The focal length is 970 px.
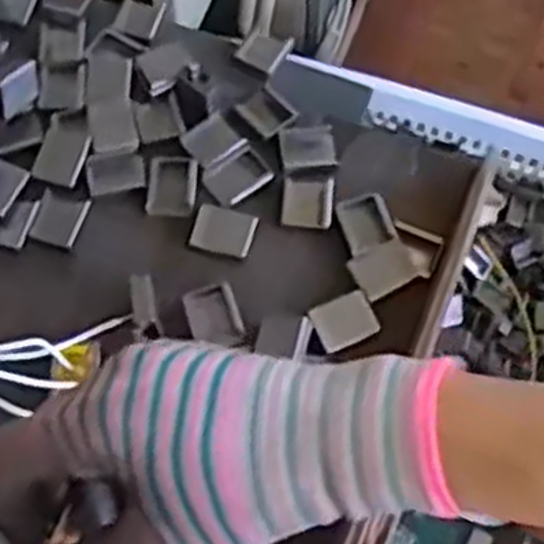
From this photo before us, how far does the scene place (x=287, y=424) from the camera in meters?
0.316

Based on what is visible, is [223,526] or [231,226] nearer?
[223,526]

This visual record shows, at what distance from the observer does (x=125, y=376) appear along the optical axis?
32.6 cm

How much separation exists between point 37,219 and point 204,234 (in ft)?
0.317

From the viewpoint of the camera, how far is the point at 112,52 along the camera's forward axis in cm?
59.3

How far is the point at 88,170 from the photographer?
554mm

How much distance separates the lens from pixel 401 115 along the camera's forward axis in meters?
0.610

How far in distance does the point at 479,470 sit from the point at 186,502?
0.300 ft

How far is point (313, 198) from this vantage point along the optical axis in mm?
552

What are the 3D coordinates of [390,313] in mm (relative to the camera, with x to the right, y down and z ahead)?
(63, 22, 524)

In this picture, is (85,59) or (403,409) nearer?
(403,409)

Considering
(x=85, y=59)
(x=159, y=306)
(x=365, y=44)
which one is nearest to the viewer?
(x=159, y=306)

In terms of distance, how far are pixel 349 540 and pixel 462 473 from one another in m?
0.178

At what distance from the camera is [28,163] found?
1.823 ft

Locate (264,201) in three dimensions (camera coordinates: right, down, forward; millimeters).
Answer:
(-4, -40, 549)

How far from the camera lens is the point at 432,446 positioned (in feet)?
0.996

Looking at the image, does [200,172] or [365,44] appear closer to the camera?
[200,172]

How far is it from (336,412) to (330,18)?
109.4 cm

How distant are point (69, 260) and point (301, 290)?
0.427 ft

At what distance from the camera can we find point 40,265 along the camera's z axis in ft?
1.764

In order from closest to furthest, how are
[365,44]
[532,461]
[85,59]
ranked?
[532,461]
[85,59]
[365,44]

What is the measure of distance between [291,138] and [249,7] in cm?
69.4

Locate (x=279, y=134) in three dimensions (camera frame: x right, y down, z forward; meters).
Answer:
(0.004, -0.080, 0.563)
